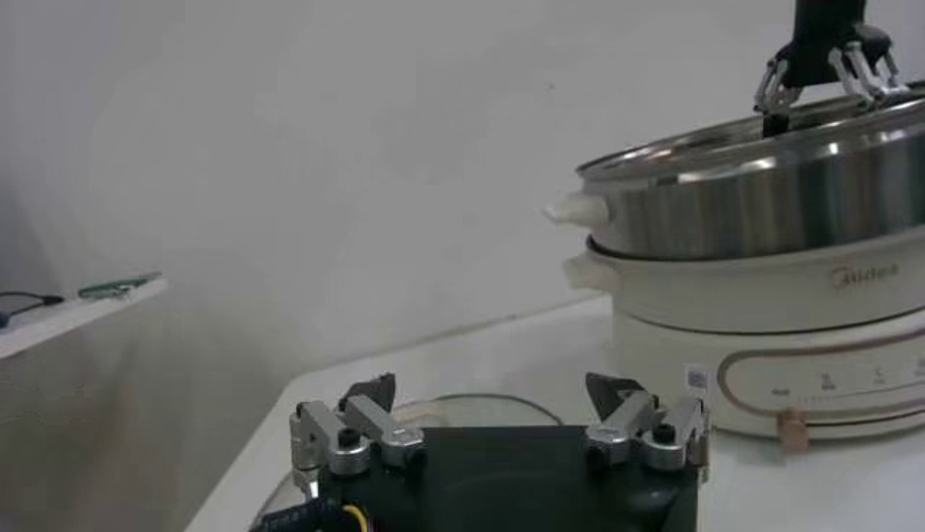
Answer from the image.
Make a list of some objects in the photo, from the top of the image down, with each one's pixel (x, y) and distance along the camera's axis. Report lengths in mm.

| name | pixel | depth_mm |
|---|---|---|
| stainless steel steamer pot | [846, 172] | 277 |
| white electric cooker | [769, 266] | 309 |
| white shelf | [26, 330] | 439 |

